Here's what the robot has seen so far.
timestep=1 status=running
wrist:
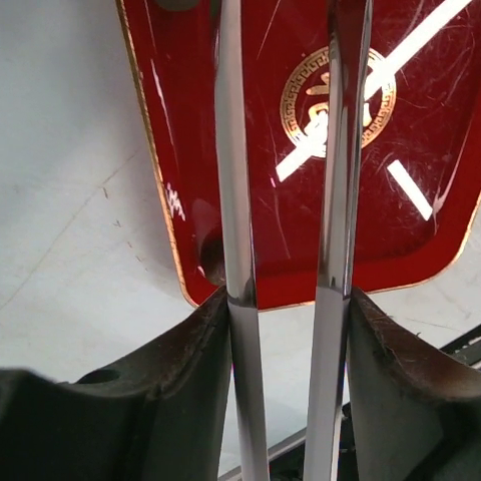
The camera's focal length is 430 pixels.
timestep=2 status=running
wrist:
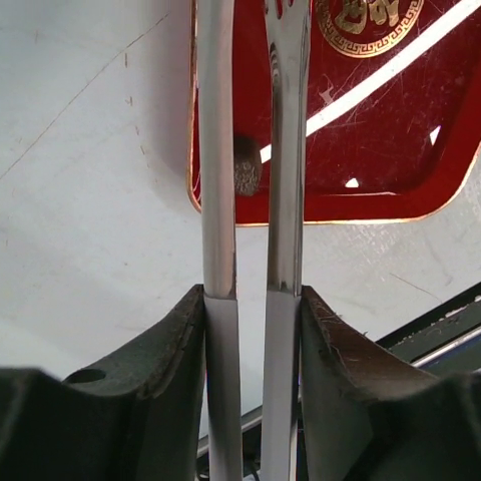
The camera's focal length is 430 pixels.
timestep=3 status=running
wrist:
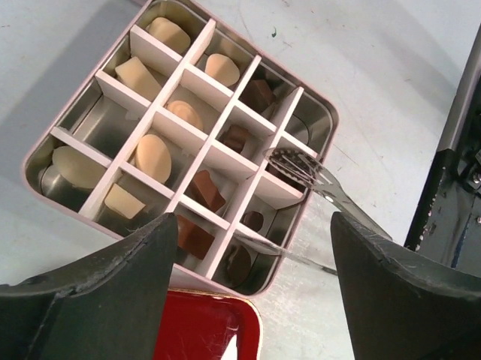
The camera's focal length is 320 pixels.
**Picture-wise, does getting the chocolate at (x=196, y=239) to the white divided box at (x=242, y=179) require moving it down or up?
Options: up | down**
up

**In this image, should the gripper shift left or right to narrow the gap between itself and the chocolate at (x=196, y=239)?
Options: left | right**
left

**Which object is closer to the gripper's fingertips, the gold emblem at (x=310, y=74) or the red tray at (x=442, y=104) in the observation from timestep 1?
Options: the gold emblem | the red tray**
the gold emblem

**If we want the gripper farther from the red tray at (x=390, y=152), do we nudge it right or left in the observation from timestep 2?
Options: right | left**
left

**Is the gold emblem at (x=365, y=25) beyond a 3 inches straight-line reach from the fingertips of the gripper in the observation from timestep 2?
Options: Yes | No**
Yes

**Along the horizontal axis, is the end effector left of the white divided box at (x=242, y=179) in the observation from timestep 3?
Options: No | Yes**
No

